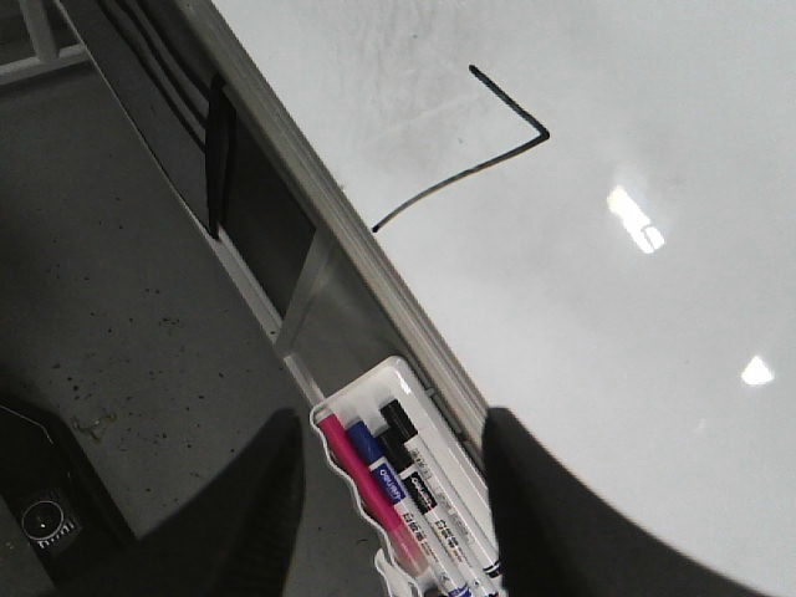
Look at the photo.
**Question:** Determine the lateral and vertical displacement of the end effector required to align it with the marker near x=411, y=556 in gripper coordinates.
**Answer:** right 9 mm, then down 262 mm

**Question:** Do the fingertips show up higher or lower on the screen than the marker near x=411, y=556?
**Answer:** higher

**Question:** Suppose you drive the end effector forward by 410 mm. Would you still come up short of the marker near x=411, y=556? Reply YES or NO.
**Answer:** NO

